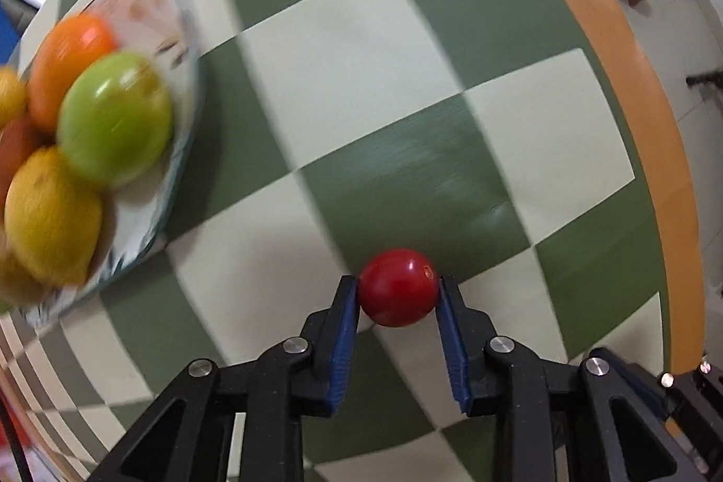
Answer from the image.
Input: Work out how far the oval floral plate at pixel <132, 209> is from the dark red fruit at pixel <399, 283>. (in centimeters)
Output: It's about 13.1 centimeters.
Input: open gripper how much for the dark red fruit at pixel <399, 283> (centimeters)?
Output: Just about 2.9 centimeters.
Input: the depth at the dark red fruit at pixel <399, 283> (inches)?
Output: Depth: 4.2 inches.
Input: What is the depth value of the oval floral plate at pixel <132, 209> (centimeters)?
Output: The camera is 11.7 centimeters from the oval floral plate at pixel <132, 209>.
